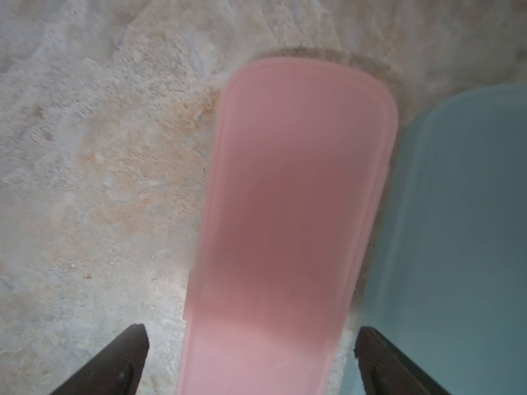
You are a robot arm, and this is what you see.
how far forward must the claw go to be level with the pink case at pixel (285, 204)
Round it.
0.04 m

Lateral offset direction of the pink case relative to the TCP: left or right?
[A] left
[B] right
B

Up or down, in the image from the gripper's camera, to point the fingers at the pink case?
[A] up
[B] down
A

